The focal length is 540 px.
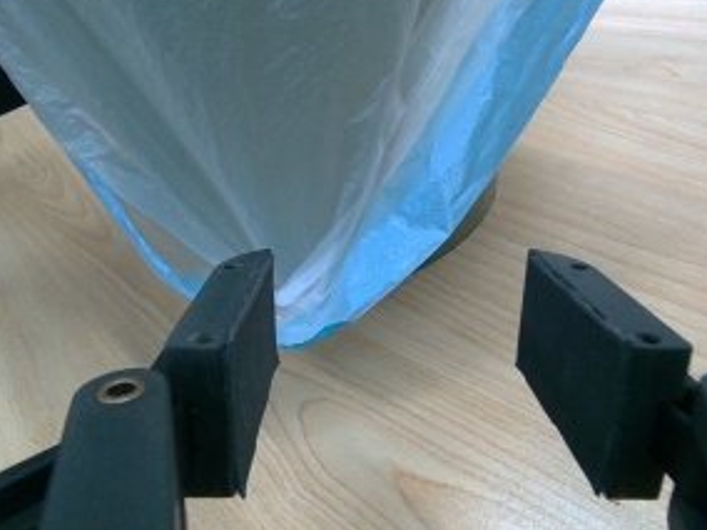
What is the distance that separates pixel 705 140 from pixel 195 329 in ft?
0.886

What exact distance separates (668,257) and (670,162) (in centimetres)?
6.6

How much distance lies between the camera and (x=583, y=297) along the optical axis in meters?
0.083

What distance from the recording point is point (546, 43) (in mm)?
144

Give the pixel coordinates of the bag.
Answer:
(324, 150)

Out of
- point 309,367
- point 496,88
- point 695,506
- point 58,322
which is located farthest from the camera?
point 58,322

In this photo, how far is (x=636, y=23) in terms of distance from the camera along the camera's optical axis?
372mm

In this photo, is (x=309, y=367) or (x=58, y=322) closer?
(x=309, y=367)

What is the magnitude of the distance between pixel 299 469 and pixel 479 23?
0.142 metres

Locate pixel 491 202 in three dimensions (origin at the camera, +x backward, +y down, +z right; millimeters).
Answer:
(-246, -28, 63)

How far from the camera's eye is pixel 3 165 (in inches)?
16.02

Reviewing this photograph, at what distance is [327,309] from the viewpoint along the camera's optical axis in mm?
160

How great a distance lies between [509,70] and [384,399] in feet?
0.362

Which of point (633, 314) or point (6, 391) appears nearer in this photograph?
point (633, 314)

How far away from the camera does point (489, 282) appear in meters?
0.216

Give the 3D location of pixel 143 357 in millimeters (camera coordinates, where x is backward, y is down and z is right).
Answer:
(-222, 38, -86)

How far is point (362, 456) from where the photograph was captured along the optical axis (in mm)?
171

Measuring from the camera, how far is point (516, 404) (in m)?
0.174
